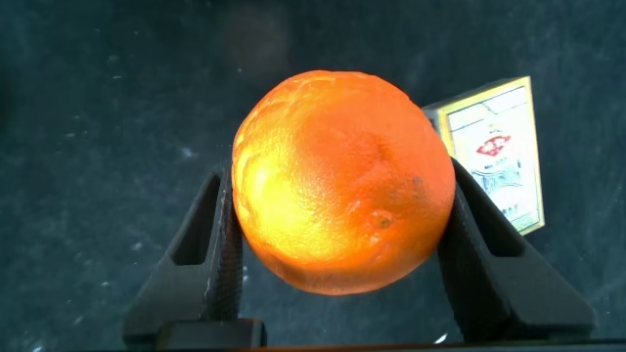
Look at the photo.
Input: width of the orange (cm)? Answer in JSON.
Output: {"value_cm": 6.4}
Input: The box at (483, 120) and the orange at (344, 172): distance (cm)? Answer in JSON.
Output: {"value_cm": 13.4}
